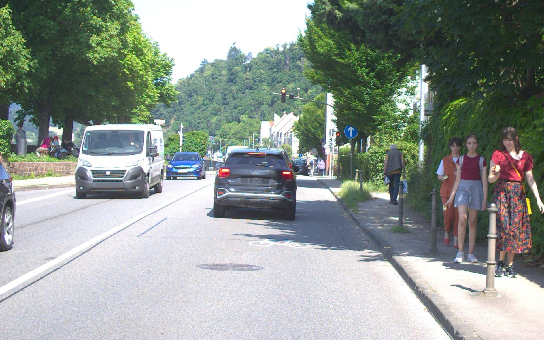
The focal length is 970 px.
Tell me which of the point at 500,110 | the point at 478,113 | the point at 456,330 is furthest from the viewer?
the point at 478,113

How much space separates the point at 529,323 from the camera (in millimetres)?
8101

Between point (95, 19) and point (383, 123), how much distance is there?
17325mm

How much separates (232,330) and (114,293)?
2.18m

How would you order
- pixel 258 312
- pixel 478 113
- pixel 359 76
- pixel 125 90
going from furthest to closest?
pixel 125 90
pixel 359 76
pixel 478 113
pixel 258 312

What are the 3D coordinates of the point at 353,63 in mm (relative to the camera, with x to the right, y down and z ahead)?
(3194, -3921, 37354)

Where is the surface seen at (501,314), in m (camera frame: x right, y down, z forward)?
(2.05, 1.30, 8.62)

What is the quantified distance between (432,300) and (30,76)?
4001 cm

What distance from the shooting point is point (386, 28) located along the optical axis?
57.1ft

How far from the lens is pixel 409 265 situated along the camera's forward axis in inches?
476

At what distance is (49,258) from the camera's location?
1242 cm

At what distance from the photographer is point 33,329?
25.5 ft

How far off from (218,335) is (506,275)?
4.42 metres

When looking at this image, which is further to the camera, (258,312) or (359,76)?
(359,76)

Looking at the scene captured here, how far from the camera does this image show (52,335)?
760 centimetres

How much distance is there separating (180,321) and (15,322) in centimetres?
138

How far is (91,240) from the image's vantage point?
48.2 ft

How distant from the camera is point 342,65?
42434 mm

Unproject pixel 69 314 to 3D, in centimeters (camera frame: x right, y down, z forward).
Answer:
(-175, 128, 844)

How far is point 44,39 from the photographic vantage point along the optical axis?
48386mm

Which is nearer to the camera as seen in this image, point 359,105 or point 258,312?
point 258,312

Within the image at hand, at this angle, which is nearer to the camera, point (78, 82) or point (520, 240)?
point (520, 240)

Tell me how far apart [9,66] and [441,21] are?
33509 mm
